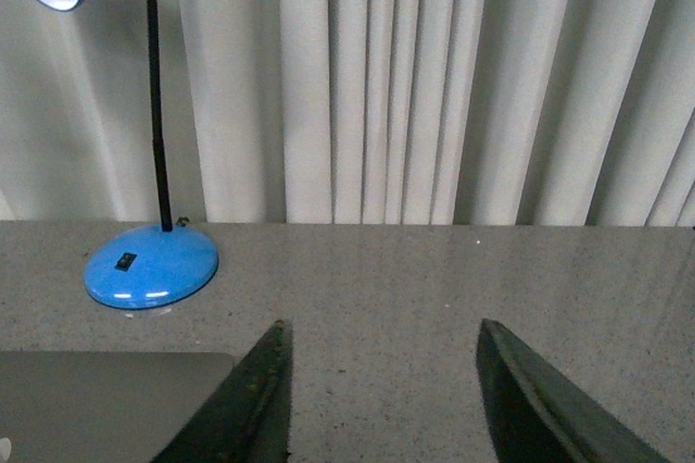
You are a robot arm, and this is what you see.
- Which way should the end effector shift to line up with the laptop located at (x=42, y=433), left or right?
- With respect to the fingers, the laptop located at (x=42, y=433) is located on the left.
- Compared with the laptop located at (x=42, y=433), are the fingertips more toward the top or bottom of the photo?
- The fingertips are nearer the top of the photo than the laptop located at (x=42, y=433).
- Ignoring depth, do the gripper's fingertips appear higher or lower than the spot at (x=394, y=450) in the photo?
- The gripper's fingertips are higher in the photo.
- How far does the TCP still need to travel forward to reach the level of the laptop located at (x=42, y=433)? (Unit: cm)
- For the fingertips to be even with the laptop located at (x=42, y=433), the arm must advance 16.0 centimeters.
